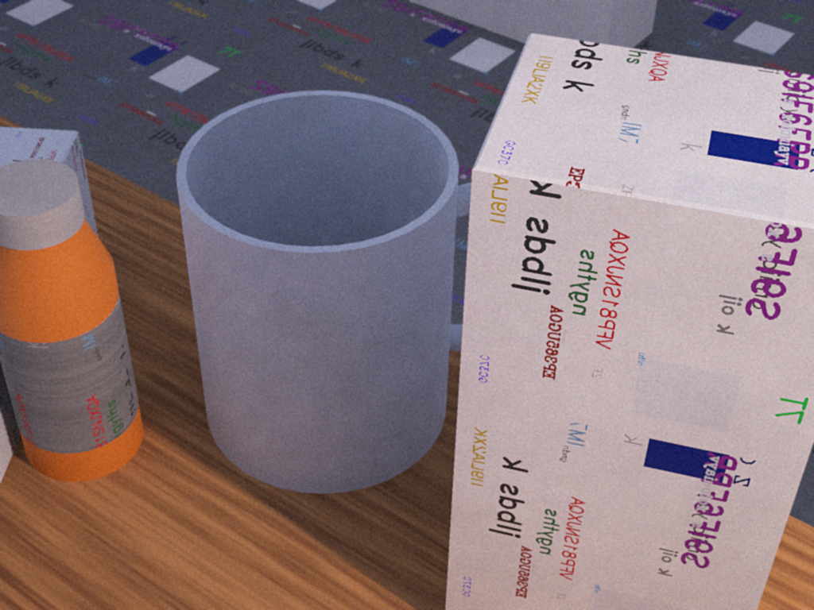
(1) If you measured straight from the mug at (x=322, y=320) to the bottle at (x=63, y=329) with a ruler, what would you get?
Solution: 0.084 m
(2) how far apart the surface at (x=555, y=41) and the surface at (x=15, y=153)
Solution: 0.254 m
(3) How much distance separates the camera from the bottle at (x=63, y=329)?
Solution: 0.398 m
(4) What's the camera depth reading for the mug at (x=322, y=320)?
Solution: 0.389 m
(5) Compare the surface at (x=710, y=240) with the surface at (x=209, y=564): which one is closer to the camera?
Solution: The surface at (x=710, y=240)
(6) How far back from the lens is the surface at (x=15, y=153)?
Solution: 0.493 m
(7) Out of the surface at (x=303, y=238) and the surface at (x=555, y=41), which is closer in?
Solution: The surface at (x=555, y=41)
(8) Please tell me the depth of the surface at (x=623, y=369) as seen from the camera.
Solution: 0.310 m
